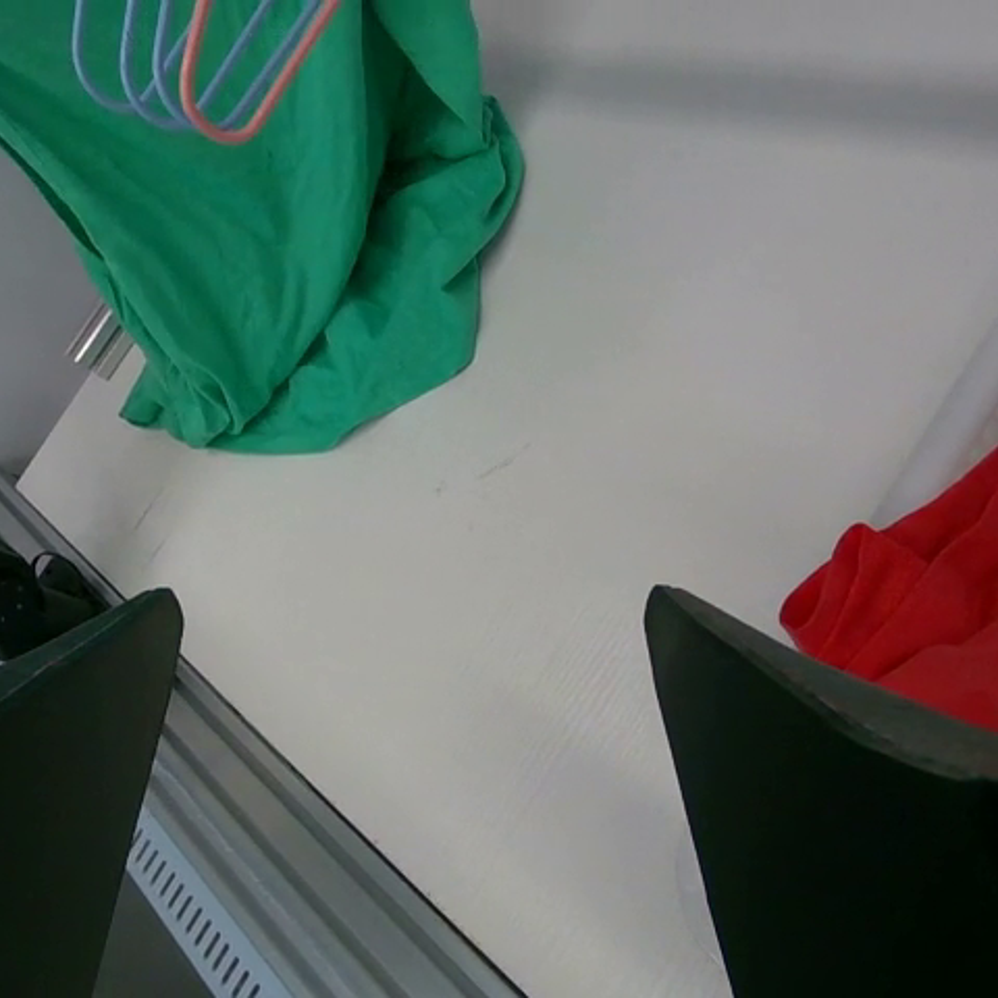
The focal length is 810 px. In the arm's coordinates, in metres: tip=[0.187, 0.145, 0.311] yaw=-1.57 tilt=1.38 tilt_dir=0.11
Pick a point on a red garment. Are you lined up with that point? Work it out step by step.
Red garment: at (949, 608)
Going straight down, the gripper lands at: (729, 796)
Error right in the picture: about 0.100 m
Error up in the picture: about 0.043 m
Picture right, in the arm's axes = (cos(yaw), sin(yaw)) = (cos(-1.57), sin(-1.57)) = (0.001, -1.000)
Picture up, in the arm's axes = (-sin(yaw), cos(yaw)) = (1.000, 0.001)
Move = error right * picture right + error up * picture up = 0.100 * (0.001, -1.000) + 0.043 * (1.000, 0.001) = (0.043, -0.100) m
Goal = tip + move = (0.187, 0.145) + (0.043, -0.100) = (0.230, 0.045) m
Length of the move = sqrt(0.043^2 + (-0.100)^2) = 0.109 m
Lined up (within 0.02 m)? 0.109 >= 0.02, so no
